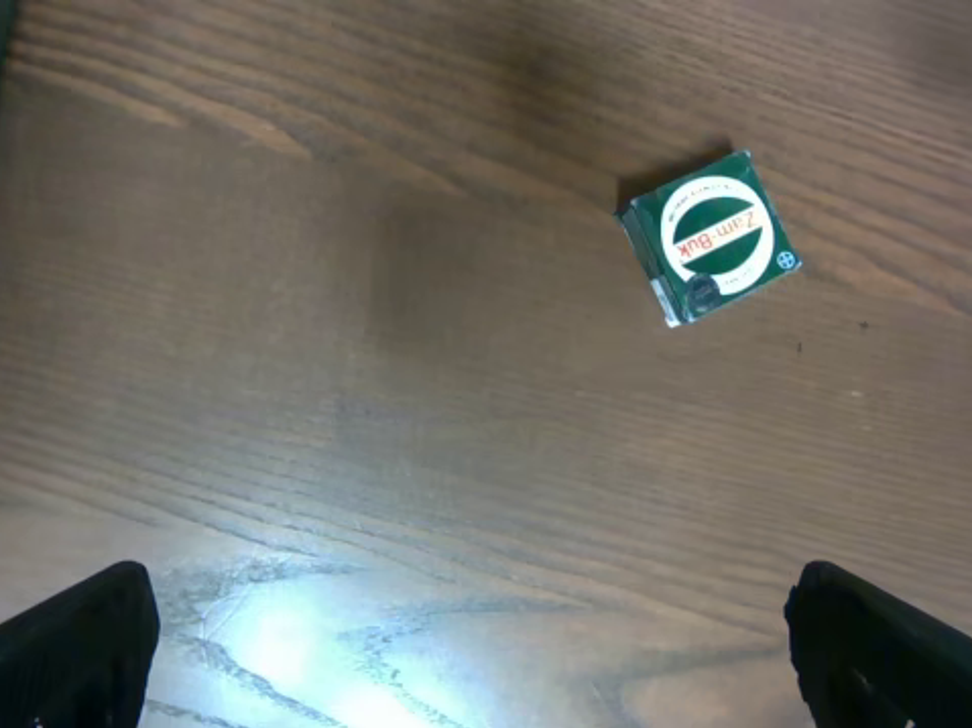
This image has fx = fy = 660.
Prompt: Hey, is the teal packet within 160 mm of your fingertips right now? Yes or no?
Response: no

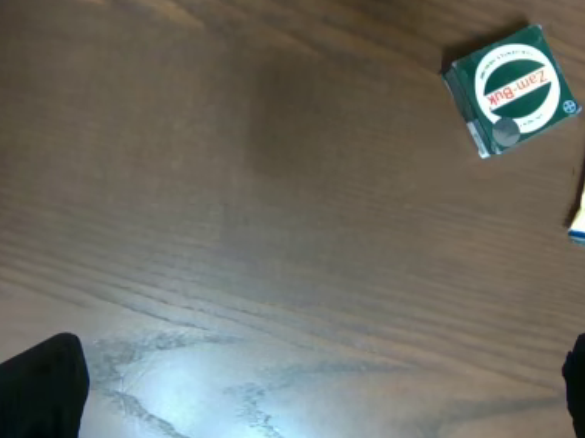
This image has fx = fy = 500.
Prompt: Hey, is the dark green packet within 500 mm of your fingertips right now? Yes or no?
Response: yes

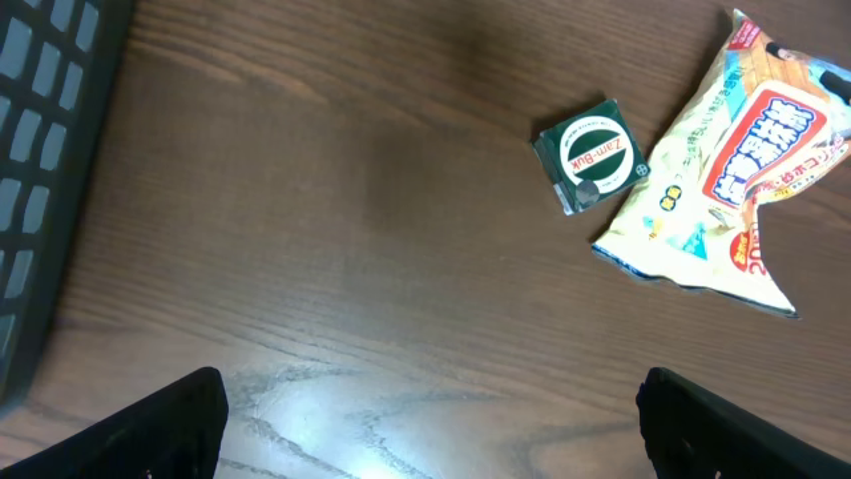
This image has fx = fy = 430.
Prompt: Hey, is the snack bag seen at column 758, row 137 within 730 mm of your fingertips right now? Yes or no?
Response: yes

